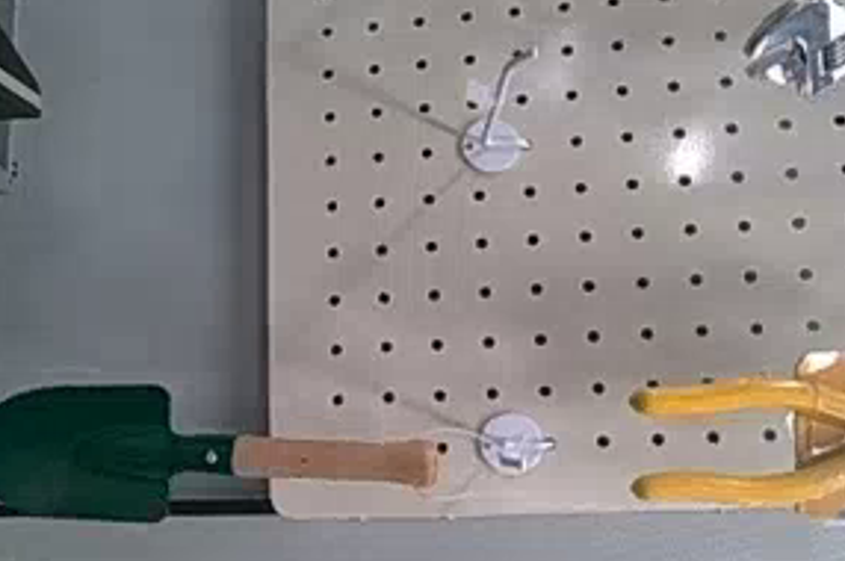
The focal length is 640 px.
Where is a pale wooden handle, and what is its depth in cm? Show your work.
Position in the image: (394, 462)
Opposite edges: (234, 460), (435, 463)
Apparent size = √((435 − 234)² + (463 − 460)²) = 201 px
Actual size ≈ 8.7 cm
Distance = focal length × actual size ÷ apparent size = 640 × 8.7 ÷ 201 = 27.7 cm
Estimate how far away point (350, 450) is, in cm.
27.6
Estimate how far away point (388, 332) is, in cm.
36.8
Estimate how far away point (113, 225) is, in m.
0.429
